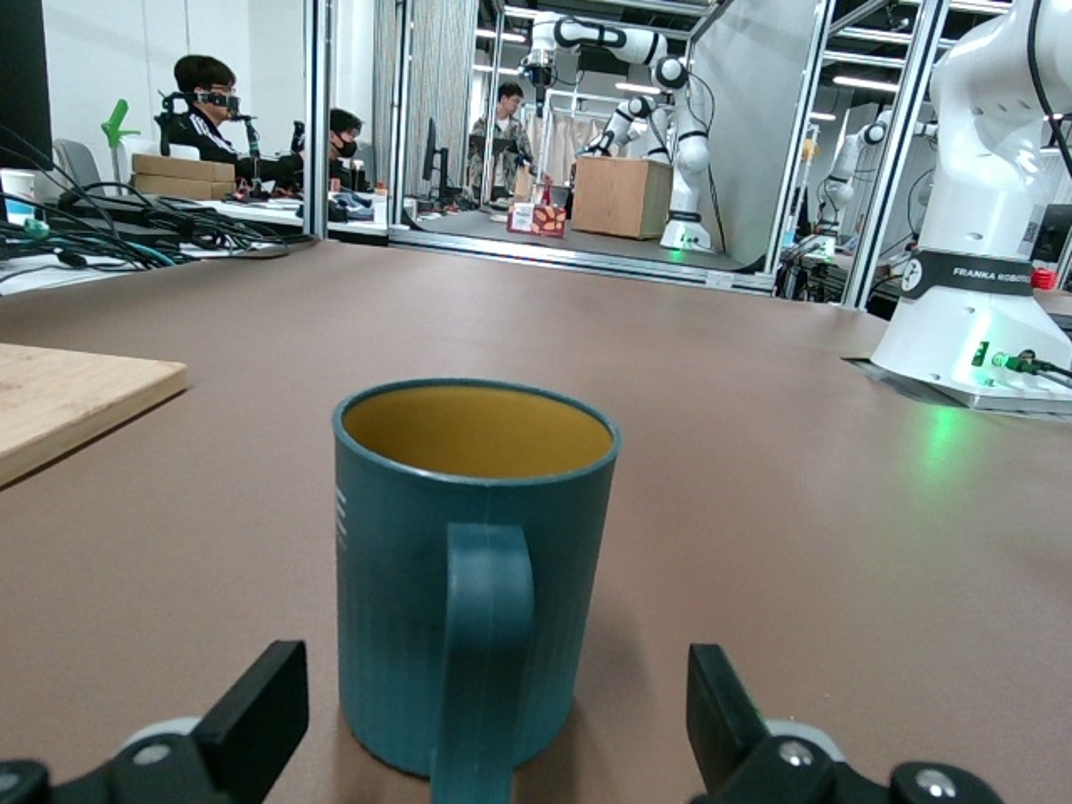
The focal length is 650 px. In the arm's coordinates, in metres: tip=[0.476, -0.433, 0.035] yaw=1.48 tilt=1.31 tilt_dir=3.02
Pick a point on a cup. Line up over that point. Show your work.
Cup: at (473, 570)
Going straight down, the gripper lands at: (500, 654)
Error right in the picture ≈ -0.008 m
Error up in the picture ≈ -0.017 m (as if seen from straight overhead; perspective puts the point's pixel above the landing spot)
Picture right, in the arm's axes = (cos(yaw), sin(yaw)) = (cos(1.48), sin(1.48)) = (0.091, 0.996)
Picture up, in the arm's axes = (-sin(yaw), cos(yaw)) = (-0.996, 0.091)
Move = error right × picture right + error up × picture up = -0.008 × (0.091, 0.996) + (-0.017) × (-0.996, 0.091) = (0.016, -0.010) m
Goal = tip + move = (0.476, -0.433) + (0.016, -0.010) = (0.492, -0.443) m
Length of the move = √(0.016² + (-0.010)²) = 0.019 m
Lined up already (within 0.02 m)? 0.019 < 0.02, so yes
